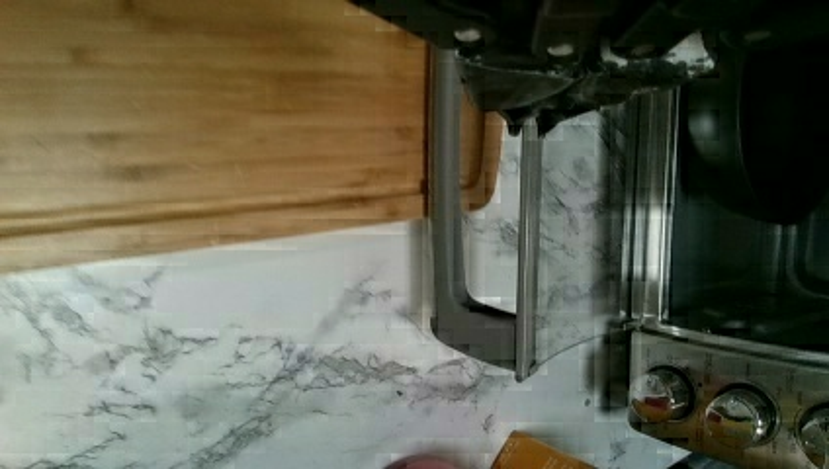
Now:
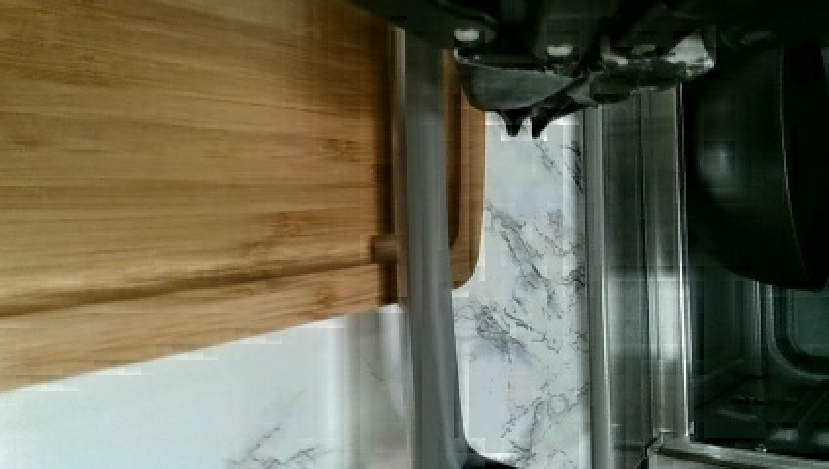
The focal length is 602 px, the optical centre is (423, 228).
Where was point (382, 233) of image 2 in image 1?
[427, 177]
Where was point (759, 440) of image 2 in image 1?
[709, 325]
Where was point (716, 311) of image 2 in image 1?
[727, 237]
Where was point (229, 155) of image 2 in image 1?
[343, 140]
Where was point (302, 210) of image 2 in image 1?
[380, 166]
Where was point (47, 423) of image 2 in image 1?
[267, 260]
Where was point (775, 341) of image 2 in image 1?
[793, 266]
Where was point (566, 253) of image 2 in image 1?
[587, 189]
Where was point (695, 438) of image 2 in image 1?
[665, 322]
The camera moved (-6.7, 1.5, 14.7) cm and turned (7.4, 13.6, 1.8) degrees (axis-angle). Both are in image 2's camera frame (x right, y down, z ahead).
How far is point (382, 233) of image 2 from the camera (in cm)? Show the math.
Match in image 1: (427, 177)
Lens distortion: small
Without the rotation = (427, 177) rotated by (-7.4, -13.6, -1.8) degrees = (281, 257)
Disparity in x = 281 - 382 = -101 px
Pixels from centre = 281 - 423 = -142 px
Depth = (focal length · move right - pixels from centre · move ahead) / disparity = (602 · (-6.7) - (-142) · 14.7) / (-101) = (-4033.4 - (-2087.4)) / (-101) = -1946 / (-101) = 19.3 cm
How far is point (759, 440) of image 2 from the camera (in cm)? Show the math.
Match in image 1: (709, 325)
Lens distortion: small
Without the rotation = (709, 325) rotated by (-7.4, -13.6, -1.8) degrees = (558, 390)
Disparity in x = 558 - 759 = -201 px
Pixels from centre = 558 - 423 = 135 px
Depth = (focal length · move right - pixels from centre · move ahead) / disparity = (602 · (-6.7) - 135 · 14.7) / (-201) = (-4033.4 - 1984.5) / (-201) = -6017.9 / (-201) = 29.9 cm
